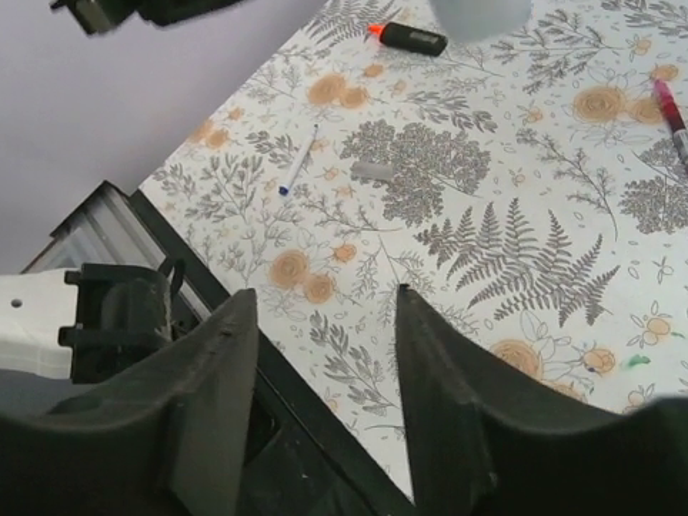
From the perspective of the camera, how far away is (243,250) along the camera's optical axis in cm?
54.8

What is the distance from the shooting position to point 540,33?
1.725ft

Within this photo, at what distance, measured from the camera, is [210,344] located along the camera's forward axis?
0.104 metres

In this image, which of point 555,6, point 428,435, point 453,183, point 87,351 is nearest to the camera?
point 428,435

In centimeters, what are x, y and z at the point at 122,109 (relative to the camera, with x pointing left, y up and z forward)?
(26.0, 17.5, 64.1)

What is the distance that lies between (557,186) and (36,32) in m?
0.516

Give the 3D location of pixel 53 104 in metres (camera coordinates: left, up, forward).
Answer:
(0.315, 0.167, 0.591)

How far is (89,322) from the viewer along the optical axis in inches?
14.81

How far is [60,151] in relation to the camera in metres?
0.626

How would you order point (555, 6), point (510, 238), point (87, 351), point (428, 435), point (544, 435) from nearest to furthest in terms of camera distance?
point (544, 435) < point (428, 435) < point (87, 351) < point (510, 238) < point (555, 6)

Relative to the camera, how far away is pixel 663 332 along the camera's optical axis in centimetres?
36.9

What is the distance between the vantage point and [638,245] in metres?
0.400

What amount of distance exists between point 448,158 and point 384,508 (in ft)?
0.951

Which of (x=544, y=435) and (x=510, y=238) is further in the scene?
(x=510, y=238)

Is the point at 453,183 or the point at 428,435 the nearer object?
the point at 428,435

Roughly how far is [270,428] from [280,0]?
1.704 ft

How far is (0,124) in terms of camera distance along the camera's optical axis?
0.569 m

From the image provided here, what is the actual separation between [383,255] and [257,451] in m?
0.188

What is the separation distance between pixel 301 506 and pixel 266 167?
13.08 inches

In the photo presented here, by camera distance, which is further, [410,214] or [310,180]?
[310,180]

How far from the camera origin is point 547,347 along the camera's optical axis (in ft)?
1.292

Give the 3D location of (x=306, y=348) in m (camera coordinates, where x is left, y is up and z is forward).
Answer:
(0.032, -0.075, 0.470)

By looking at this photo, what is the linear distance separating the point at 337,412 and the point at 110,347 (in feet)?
0.565
